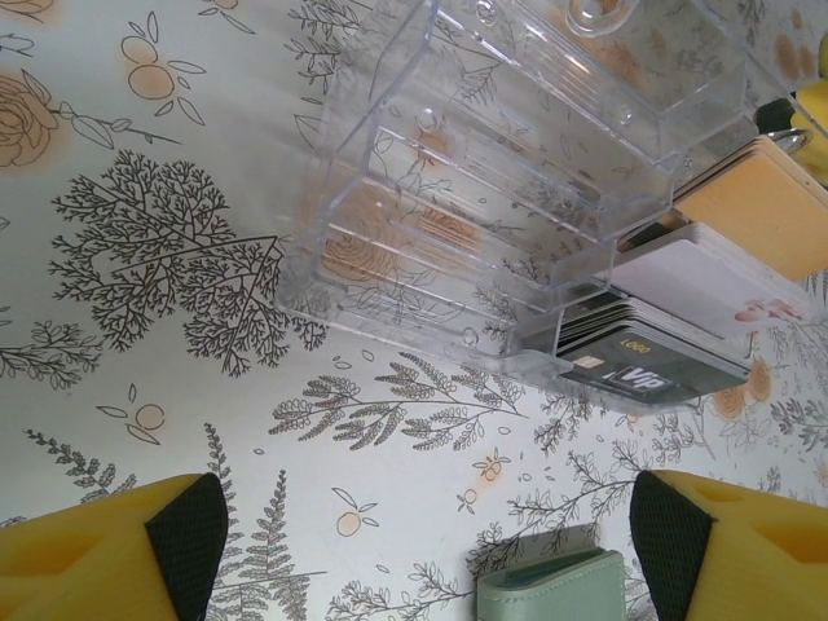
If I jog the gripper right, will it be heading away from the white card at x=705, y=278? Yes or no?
No
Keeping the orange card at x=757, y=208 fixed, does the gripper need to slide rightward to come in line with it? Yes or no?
Yes
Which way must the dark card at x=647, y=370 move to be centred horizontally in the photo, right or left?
left
